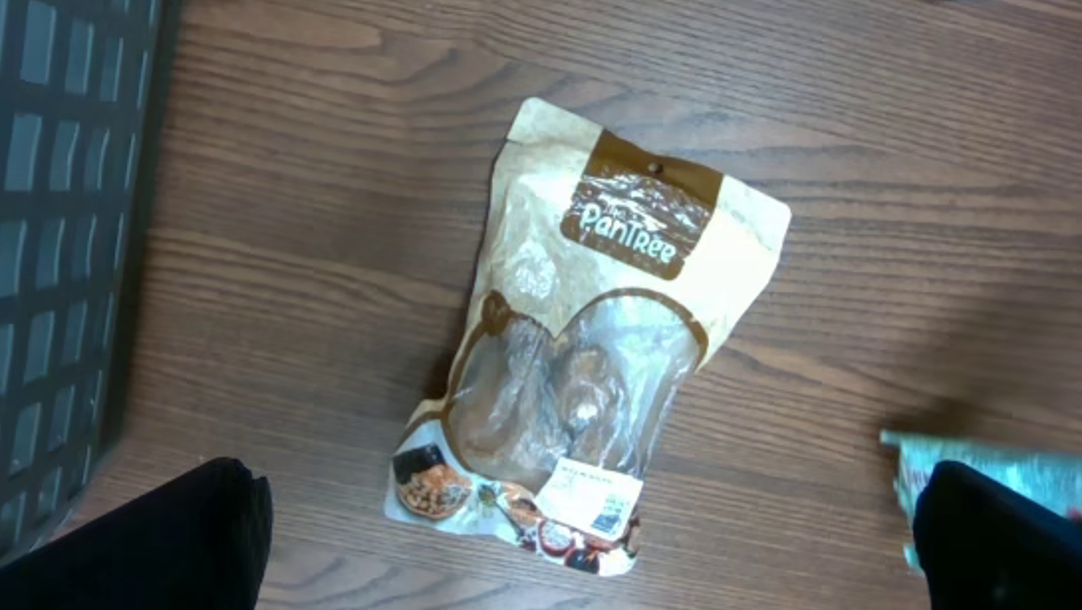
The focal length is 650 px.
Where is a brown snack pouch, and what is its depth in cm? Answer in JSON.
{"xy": [632, 239], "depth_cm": 33.3}
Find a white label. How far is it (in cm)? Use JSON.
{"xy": [588, 497], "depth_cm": 32.8}
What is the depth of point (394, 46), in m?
0.33
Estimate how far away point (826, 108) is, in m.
0.35
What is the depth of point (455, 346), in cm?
35.1
